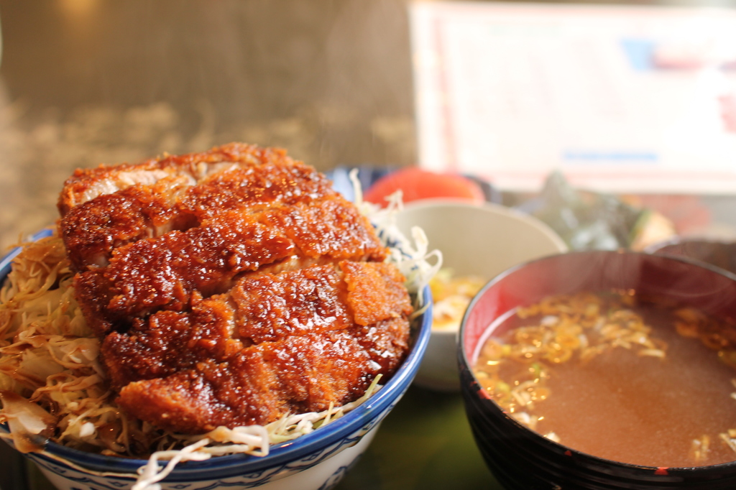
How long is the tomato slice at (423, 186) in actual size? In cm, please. Somewhere around 6.1 cm.
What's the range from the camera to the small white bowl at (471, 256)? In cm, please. Roughly 35.3 cm.
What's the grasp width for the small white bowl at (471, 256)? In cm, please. Just about 9.3 cm.
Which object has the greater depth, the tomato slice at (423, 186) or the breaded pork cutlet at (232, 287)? The tomato slice, by depth.
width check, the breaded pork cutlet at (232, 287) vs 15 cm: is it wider no
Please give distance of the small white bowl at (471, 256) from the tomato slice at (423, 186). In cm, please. roughly 5.9 cm
